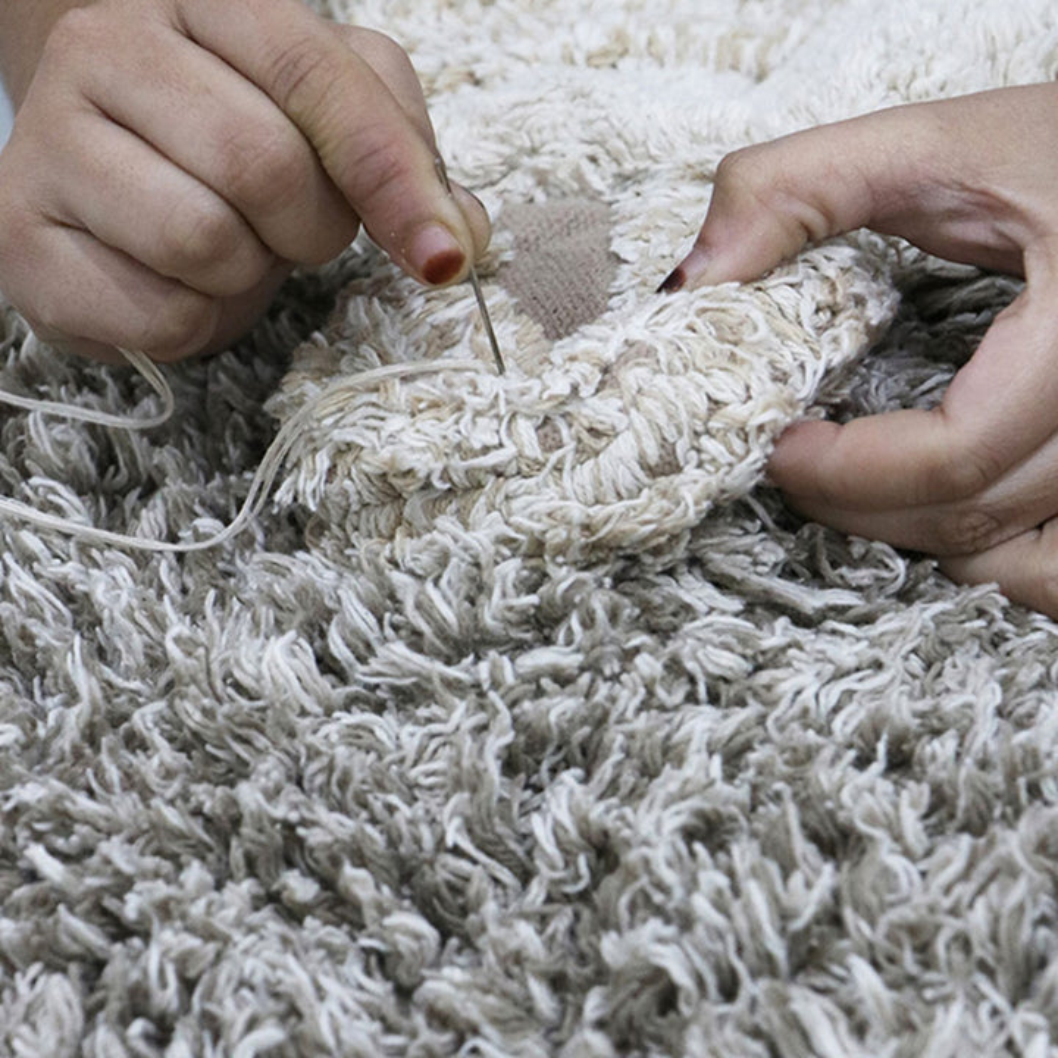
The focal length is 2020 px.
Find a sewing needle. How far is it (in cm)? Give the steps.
Pixel: (475, 284)
Endpoints: (437, 157), (501, 372)
Apparent size = √((501 - 437)² + (372 - 157)²) = 224 px
Physical size ≈ 4.1 cm
Depth = focal length × physical size / apparent size = 2020 × 4.1 / 224 = 37.0 cm
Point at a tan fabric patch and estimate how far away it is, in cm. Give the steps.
Pixel: (560, 262)
Endpoints: (559, 200), (562, 337)
Apparent size = √((562 - 559)² + (337 - 200)²) = 137 px
Physical size ≈ 2.7 cm
Depth = focal length × physical size / apparent size = 2020 × 2.7 / 137 = 39.8 cm
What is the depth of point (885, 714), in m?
0.330
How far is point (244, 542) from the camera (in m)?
0.381
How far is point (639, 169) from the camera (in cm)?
43.3
